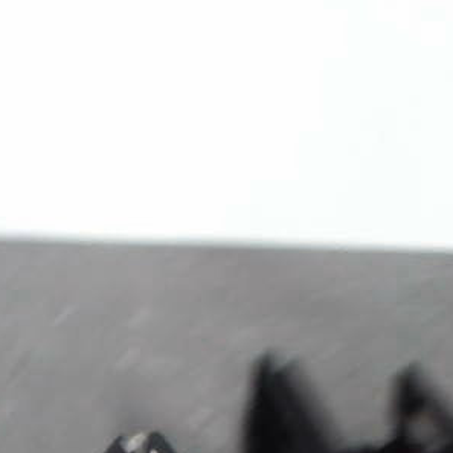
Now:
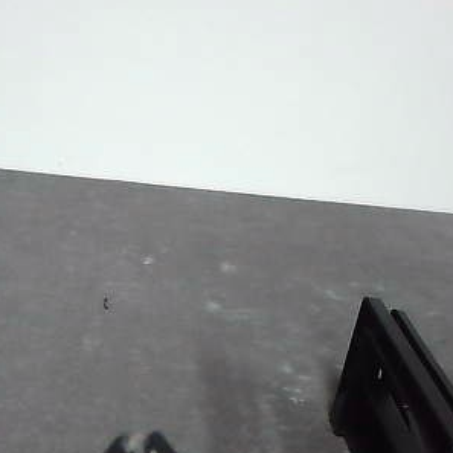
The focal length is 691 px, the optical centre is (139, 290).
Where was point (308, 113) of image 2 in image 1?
[208, 162]
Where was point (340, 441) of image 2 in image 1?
out of view
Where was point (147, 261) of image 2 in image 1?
[60, 317]
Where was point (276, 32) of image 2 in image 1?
[171, 88]
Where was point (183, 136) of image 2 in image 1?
[90, 189]
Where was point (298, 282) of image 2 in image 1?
[207, 328]
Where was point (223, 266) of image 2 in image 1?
[135, 316]
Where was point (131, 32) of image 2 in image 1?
[32, 93]
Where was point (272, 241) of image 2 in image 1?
[182, 288]
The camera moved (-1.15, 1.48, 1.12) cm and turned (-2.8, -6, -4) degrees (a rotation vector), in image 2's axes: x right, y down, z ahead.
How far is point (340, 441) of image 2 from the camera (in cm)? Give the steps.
Same point in image 1: out of view, so can't triangulate
Depth ≈ 36.8 cm
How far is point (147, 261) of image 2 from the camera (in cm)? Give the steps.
Same point in image 1: (60, 317)
Lens distortion: small
With the camera's turn undone = (60, 317) rotated by (2.8, 6, 4) degrees = (132, 280)
Disparity in y = 280 - 261 = 19 px
Pixels from centre = 280 - 290 = -10 px
Depth = (focal length × move down - pixels from centre × move ahead) / disparity = (691 × 1.48 - (-10) × 1.12) / 19 = (1022.68 - (-11.2)) / 19 = 1033.88 / 19 = 54.4 cm
